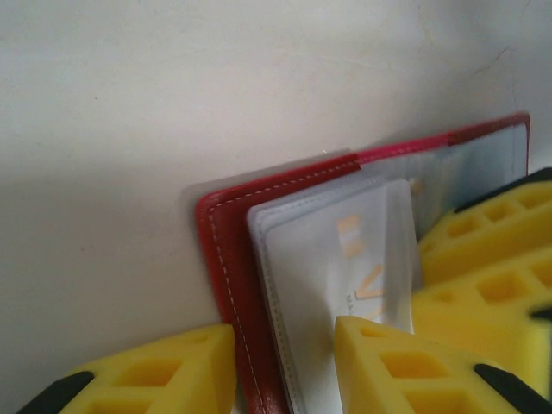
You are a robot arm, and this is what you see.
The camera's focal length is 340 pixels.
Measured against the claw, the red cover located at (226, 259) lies left.
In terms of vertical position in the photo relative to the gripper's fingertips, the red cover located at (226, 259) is further up.
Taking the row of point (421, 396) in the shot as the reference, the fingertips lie above it.
